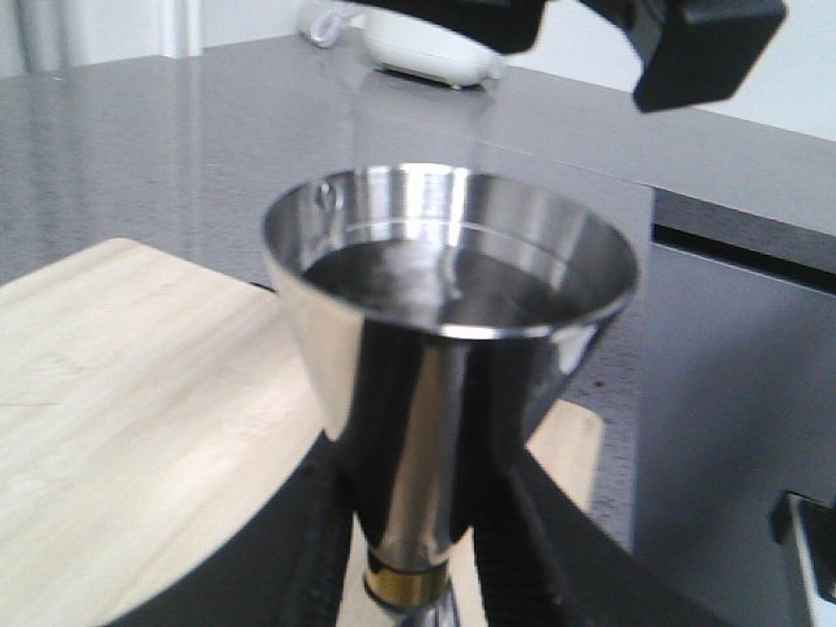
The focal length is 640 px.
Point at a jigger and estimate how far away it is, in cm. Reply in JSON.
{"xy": [448, 293], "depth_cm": 9.8}
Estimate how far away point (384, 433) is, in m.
0.073
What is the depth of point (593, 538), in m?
0.079
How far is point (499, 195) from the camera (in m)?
0.097
